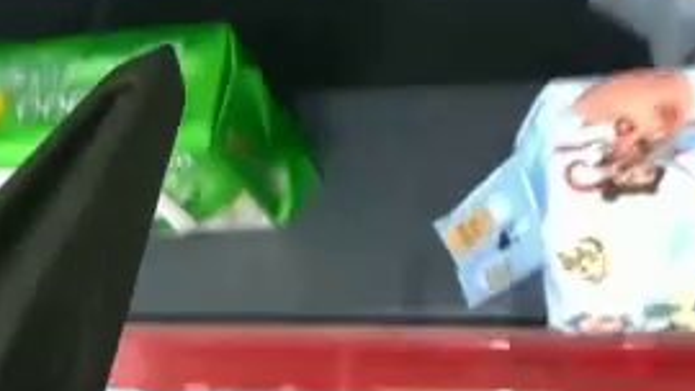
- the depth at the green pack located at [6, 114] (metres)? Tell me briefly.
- Depth: 0.39 meters.
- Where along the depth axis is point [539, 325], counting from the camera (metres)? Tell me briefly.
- About 0.39 meters from the camera.
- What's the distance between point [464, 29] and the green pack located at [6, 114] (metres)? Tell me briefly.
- roughly 0.24 meters
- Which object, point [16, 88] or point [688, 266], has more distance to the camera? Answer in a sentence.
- I think point [16, 88].
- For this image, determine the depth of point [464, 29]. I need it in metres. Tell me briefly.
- Maybe 0.47 meters.
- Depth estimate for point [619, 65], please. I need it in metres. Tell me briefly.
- Approximately 0.43 meters.
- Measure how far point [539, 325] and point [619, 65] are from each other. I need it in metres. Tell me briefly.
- Looks like 0.15 meters.
